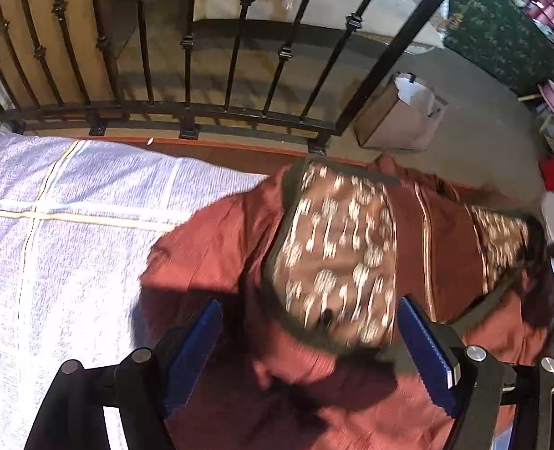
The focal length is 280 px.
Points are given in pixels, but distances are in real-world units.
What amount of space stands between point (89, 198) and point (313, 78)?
42.23 inches

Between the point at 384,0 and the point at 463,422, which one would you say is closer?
the point at 463,422

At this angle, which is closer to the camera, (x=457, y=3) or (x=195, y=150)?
(x=195, y=150)

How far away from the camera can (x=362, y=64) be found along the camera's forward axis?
121.5 centimetres

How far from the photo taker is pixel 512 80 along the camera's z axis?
172.0 cm

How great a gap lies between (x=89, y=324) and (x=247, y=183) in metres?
0.21

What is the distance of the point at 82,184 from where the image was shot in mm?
240

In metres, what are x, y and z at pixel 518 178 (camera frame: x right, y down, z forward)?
(1.559, -0.307, 1.310)

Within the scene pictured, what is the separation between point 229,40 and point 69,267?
1182mm

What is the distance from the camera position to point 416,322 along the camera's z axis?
3.49 inches

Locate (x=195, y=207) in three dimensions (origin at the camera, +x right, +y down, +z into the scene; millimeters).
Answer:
(-78, -17, 262)

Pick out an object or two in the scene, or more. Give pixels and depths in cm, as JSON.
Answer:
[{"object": "bed", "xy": [83, 199], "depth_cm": 23.5}, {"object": "cardboard box", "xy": [397, 118], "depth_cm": 85.9}]

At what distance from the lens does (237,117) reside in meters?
0.80

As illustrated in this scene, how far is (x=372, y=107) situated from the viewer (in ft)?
3.06

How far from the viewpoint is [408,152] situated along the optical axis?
105.5cm

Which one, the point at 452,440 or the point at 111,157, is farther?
the point at 111,157

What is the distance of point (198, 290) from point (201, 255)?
0.03 m

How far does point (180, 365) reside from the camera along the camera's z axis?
0.07 metres
